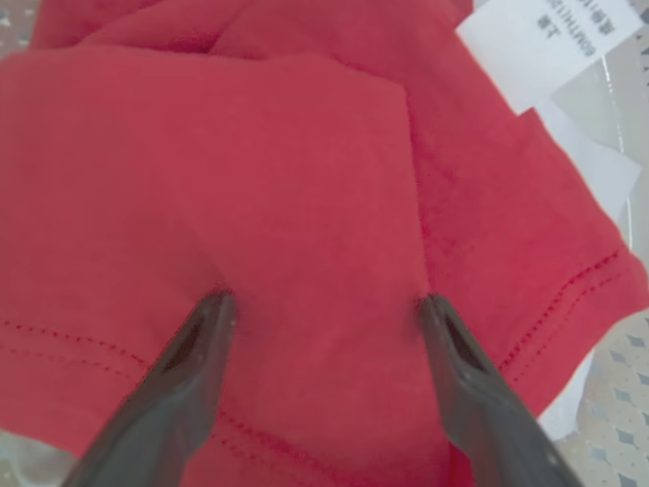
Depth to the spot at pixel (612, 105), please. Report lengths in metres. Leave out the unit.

0.195

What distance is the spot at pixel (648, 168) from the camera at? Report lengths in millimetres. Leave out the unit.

190

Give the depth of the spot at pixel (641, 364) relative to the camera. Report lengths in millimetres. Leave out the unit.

183

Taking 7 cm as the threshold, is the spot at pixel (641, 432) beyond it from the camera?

Yes.

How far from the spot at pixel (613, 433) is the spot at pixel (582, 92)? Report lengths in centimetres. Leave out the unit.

13.7

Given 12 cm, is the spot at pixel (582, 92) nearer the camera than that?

No.

